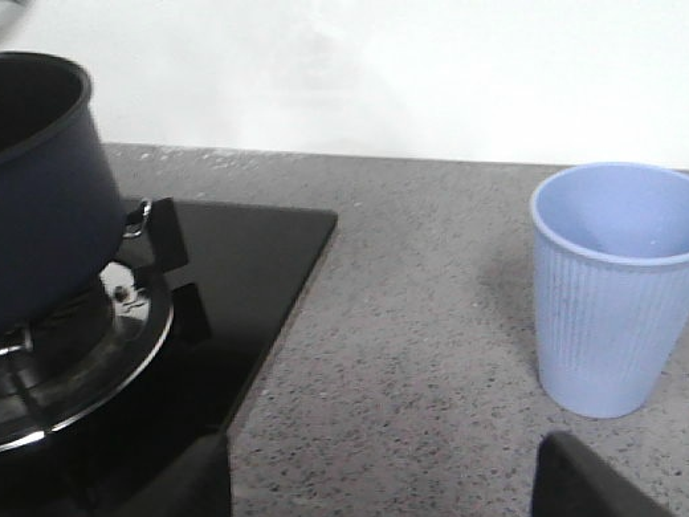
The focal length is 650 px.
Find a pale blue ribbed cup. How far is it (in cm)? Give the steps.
Location: (631, 235)
Endpoints: (545, 387), (654, 167)
Size in the image = sqrt((654 - 545)**2 + (387 - 167)**2) = 246 px
Real size ~ 11.7 cm
Distance = focal length * real size / size in the image = 650 * 11.7 / 246 = 30.9 cm
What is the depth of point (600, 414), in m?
0.325
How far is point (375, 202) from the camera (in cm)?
50.6
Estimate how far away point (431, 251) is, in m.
0.454
